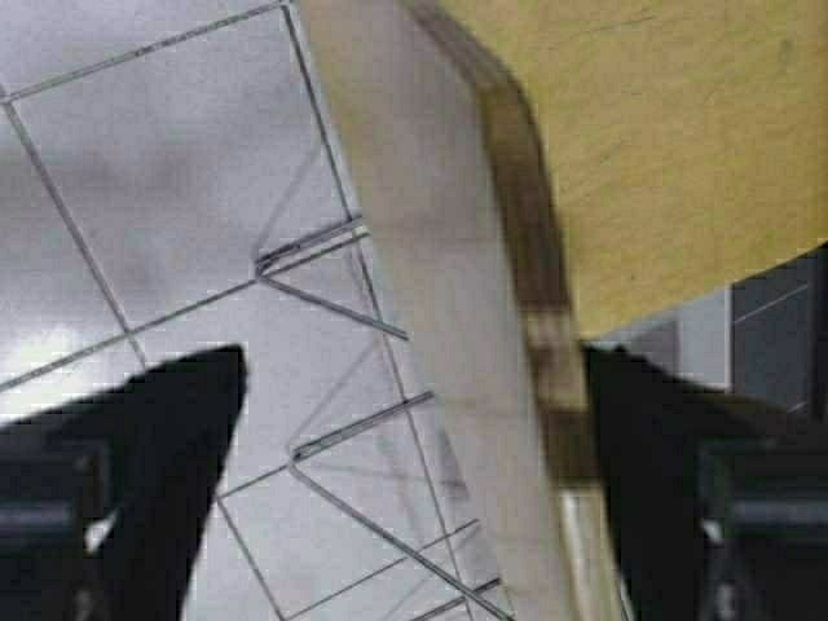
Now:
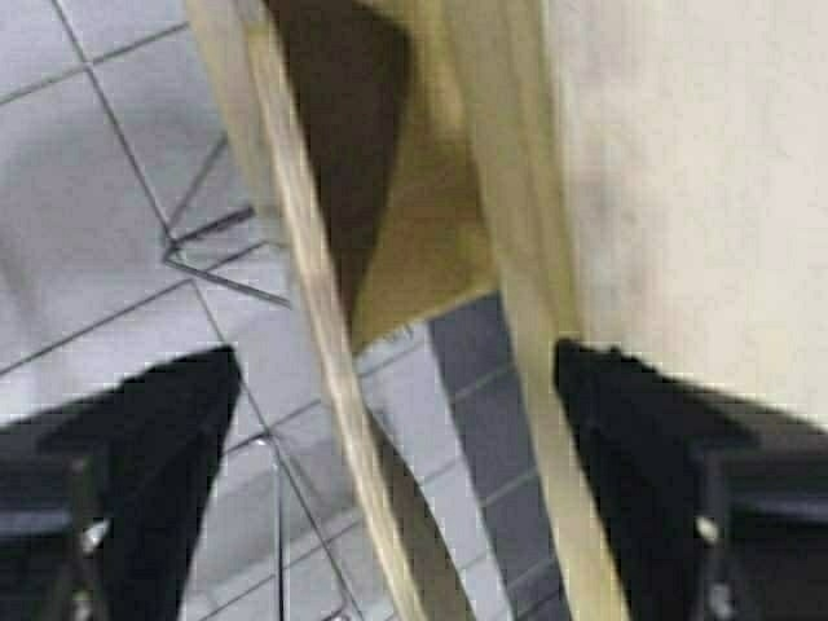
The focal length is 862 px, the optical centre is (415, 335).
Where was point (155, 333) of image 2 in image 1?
[268, 336]
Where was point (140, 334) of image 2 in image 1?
[252, 338]
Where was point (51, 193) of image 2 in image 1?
[166, 191]
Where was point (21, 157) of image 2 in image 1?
[138, 153]
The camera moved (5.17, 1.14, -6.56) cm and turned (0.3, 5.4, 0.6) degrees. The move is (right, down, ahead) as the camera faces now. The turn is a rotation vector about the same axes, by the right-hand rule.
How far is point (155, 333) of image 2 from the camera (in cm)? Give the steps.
Same point in image 1: (268, 336)
Lens distortion: small
Without the rotation = (268, 336) rotated by (-0.3, -5.4, -0.6) degrees = (183, 343)
Shift in x = 183 - 155 = 28 px
Pixels from centre = 183 - 415 = -232 px
Depth = (focal length × move right - pixels from centre × move ahead) / shift = (862 × 5.17 - (-232) × (-6.56)) / 28 = (4456.54 - 1521.92) / 28 = 2934.62 / 28 = 104.8 cm
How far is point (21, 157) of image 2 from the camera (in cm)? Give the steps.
Same point in image 1: (138, 153)
Lens distortion: small
Without the rotation = (138, 153) rotated by (-0.3, -5.4, -0.6) degrees = (44, 155)
Shift in x = 44 - 21 = 23 px
Pixels from centre = 44 - 415 = -371 px
Depth = (focal length × move right - pixels from centre × move ahead) / shift = (862 × 5.17 - (-371) × (-6.56)) / 23 = (4456.54 - 2433.76) / 23 = 2022.78 / 23 = 87.9 cm
